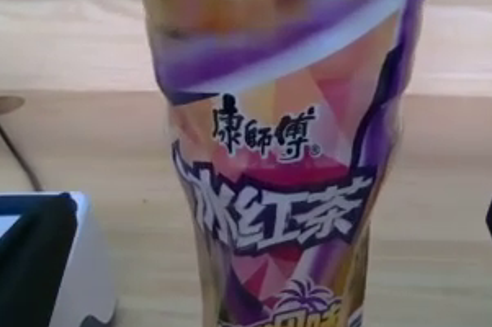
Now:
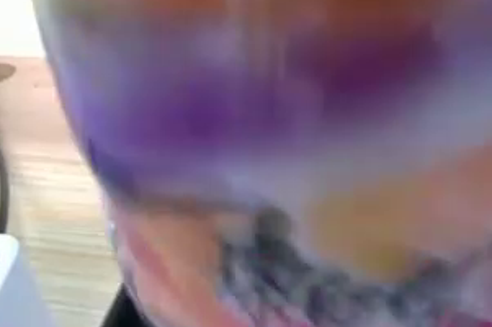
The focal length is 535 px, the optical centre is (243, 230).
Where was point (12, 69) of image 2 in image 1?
[21, 100]
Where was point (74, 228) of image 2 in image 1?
[99, 214]
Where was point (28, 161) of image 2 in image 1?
[52, 168]
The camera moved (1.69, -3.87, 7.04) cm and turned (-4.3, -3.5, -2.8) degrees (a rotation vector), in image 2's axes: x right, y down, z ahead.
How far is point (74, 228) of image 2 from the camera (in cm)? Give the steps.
In image 1: (99, 214)
Lens distortion: small
Corrected for the turn = (99, 214) rotated by (4.3, 3.5, 2.8) degrees = (135, 168)
Disparity in x = 135 - 74 = 61 px
Pixels from centre = 135 - 243 = -108 px
Depth = (focal length × move right - pixels from centre × move ahead) / disparity = (535 × 1.69 - (-108) × 7.04) / 61 = (904.15 - (-760.32)) / 61 = 1664.47 / 61 = 27.3 cm
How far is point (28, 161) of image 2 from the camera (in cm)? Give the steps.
In image 1: (52, 168)
Lens distortion: small
Corrected for the turn = (52, 168) rotated by (4.3, 3.5, 2.8) degrees = (90, 120)
Disparity in x = 90 - 28 = 62 px
Pixels from centre = 90 - 243 = -153 px
Depth = (focal length × move right - pixels from centre × move ahead) / disparity = (535 × 1.69 - (-153) × 7.04) / 62 = (904.15 - (-1077.12)) / 62 = 1981.27 / 62 = 32.0 cm
